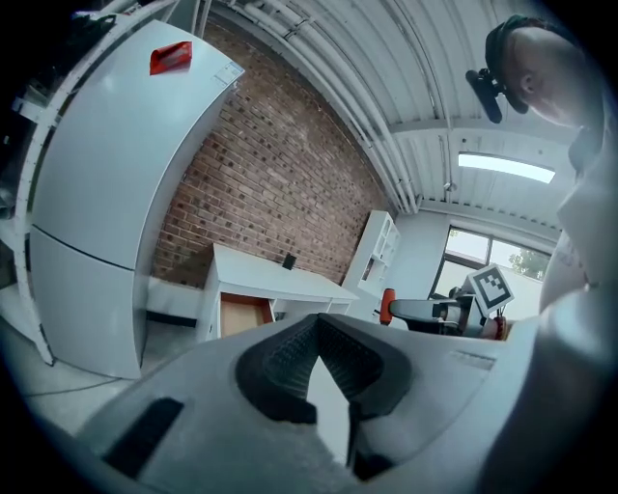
Of the two, the drawer at <243, 315> and the spot at pixel <299, 219>, the one nearest the camera is the drawer at <243, 315>.
Out of the spot at pixel <190, 246> and the spot at pixel <311, 233>, closest to the camera is the spot at pixel <190, 246>.
The image puts the spot at pixel <191, 146> at a depth of 49.0 cm.
A straight line from the spot at pixel <311, 233> to the spot at pixel <190, 246> would be 111.5 cm long.
Relative to the camera, the spot at pixel <392, 273> sits at a depth of 262.6 cm.
The vector from the drawer at <243, 315> to the spot at pixel <305, 144> has a length of 149.3 cm.
